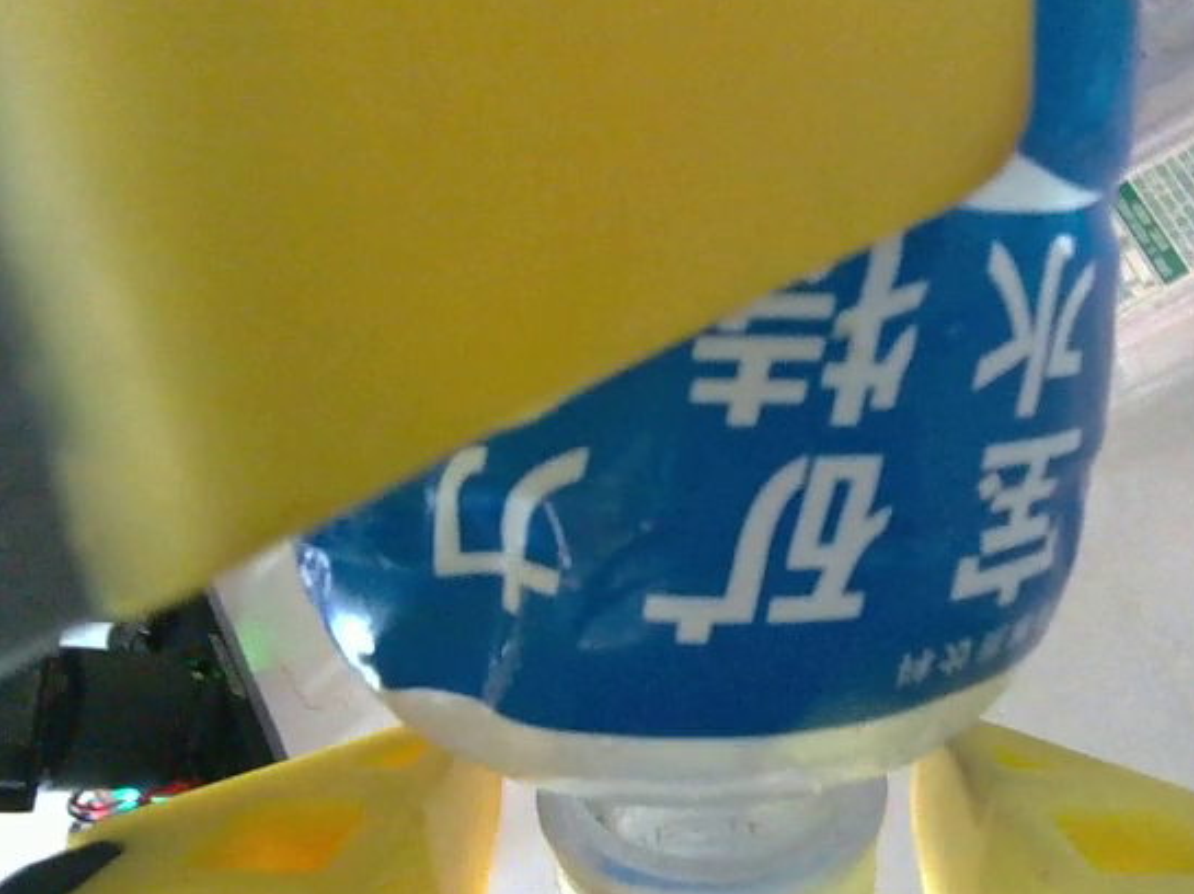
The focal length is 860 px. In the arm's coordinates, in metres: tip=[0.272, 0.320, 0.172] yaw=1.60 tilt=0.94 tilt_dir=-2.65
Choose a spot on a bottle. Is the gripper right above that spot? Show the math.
Bottle: pixel (831, 470)
Where the gripper would land: (707, 755)
Error right in the picture ≈ 0.030 m
Error up in the picture ≈ 0.019 m
Picture right, in the arm's axes = (cos(yaw), sin(yaw)) = (cos(1.60), sin(1.60)) = (-0.029, 1.000)
Picture up, in the arm's axes = (-sin(yaw), cos(yaw)) = (-1.000, -0.029)
Move = error right × picture right + error up × picture up = 0.030 × (-0.029, 1.000) + 0.019 × (-1.000, -0.029) = (-0.020, 0.029) m
Target = tip + move = (0.272, 0.320) + (-0.020, 0.029) = (0.252, 0.349) m
Length of the move = √((-0.020)² + 0.029²) = 0.035 m
Lined up (within 0.02 m)? 0.035 ≥ 0.02, so no
